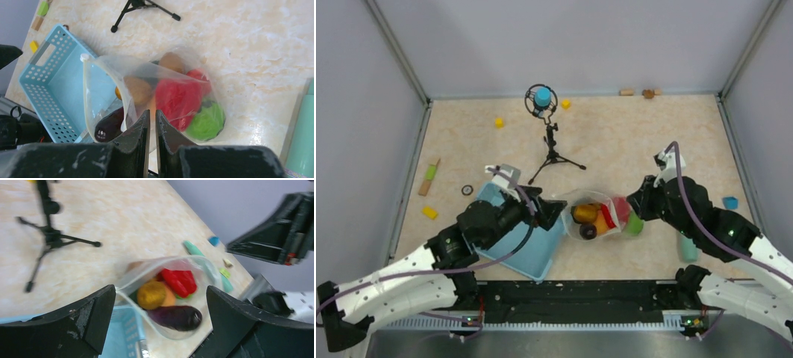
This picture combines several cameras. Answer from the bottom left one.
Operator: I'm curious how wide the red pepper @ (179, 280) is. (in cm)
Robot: 7.0cm
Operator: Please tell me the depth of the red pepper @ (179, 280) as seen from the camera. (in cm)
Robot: 36.0cm
